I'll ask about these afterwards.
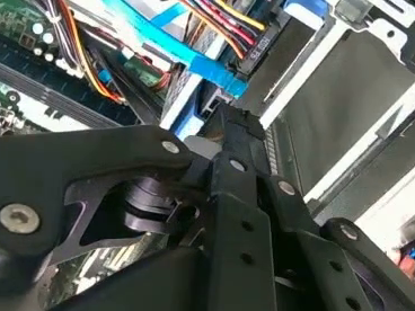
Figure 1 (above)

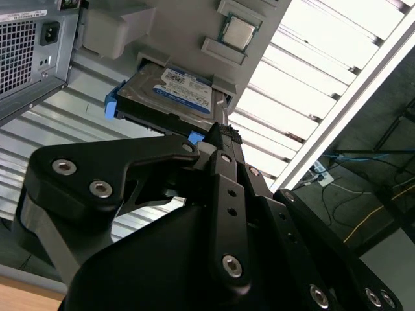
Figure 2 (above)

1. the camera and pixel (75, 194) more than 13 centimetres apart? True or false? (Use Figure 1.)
False
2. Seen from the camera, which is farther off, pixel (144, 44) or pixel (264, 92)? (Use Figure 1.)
Pixel (144, 44)
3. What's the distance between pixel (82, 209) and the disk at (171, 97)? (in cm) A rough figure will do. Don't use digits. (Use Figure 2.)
Nineteen centimetres
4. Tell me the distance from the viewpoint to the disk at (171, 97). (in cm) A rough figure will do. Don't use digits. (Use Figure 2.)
Twenty-four centimetres
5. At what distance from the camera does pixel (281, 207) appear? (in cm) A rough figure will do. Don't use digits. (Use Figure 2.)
Ten centimetres
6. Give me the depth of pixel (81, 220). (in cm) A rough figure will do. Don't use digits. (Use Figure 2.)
Seven centimetres
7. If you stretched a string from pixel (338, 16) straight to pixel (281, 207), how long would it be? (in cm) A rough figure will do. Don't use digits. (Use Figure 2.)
Thirty-one centimetres
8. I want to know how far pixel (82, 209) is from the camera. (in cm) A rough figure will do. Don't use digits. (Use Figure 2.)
Seven centimetres
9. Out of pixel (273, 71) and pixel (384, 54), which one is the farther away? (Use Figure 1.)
Pixel (384, 54)
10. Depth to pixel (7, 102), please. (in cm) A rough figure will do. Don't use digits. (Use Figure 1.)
Thirty-seven centimetres
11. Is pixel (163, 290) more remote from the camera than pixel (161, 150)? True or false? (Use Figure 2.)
False
